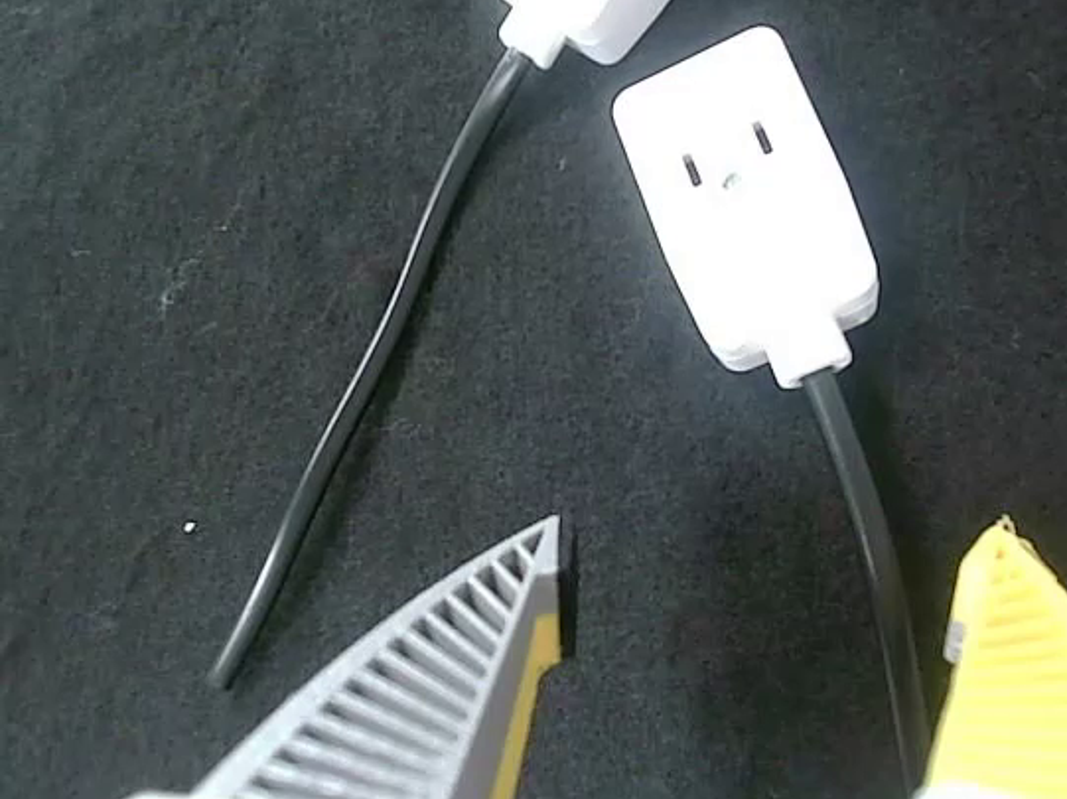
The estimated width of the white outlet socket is one inch.
